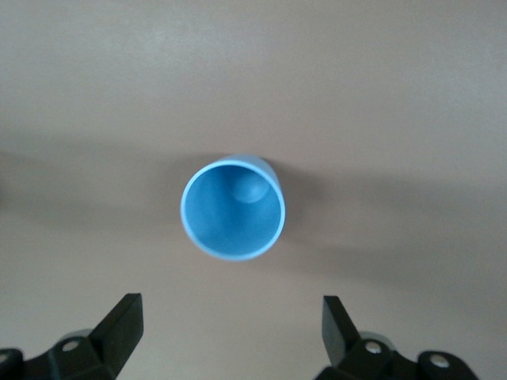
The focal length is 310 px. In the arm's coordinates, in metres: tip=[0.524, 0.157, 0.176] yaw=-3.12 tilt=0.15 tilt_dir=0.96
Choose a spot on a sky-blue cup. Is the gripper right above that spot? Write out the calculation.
Sky-blue cup: at (233, 205)
Going straight down, the gripper lands at: (252, 233)
Error right in the image ≈ -0.024 m
Error up in the image ≈ 0.008 m
Image right, in the arm's axes = (cos(yaw), sin(yaw)) = (cos(-3.12), sin(-3.12)) = (-1.000, -0.022)
Image up, in the arm's axes = (-sin(yaw), cos(yaw)) = (0.022, -1.000)
Move = error right · image right + error up · image up = -0.024 · (-1.000, -0.022) + 0.008 · (0.022, -1.000) = (0.024, -0.007) m
New position = tip + move = (0.524, 0.157) + (0.024, -0.007) = (0.548, 0.150) m
Length of the move = √(0.024² + (-0.007)²) = 0.025 m
Lined up (within 0.02 m)? 0.025 ≥ 0.02, so no
